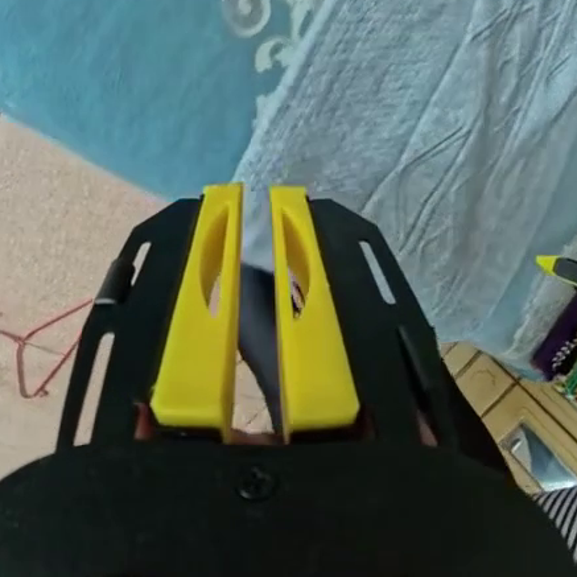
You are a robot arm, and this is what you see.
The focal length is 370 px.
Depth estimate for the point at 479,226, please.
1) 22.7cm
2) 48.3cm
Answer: 2
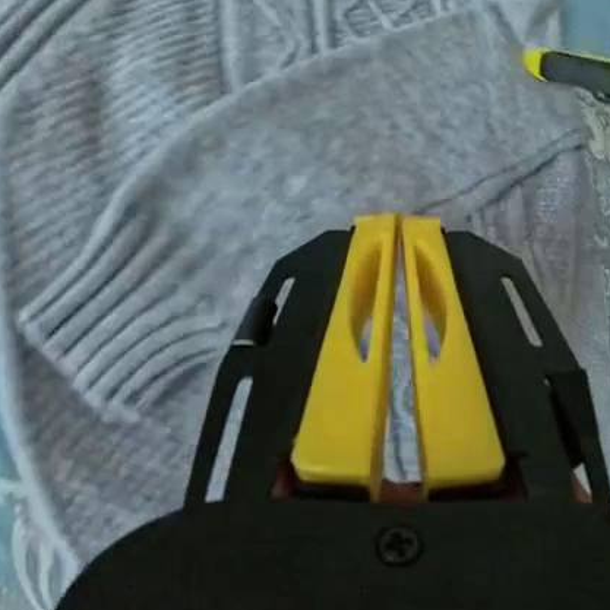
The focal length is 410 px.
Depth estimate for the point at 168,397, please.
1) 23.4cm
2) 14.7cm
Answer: 1
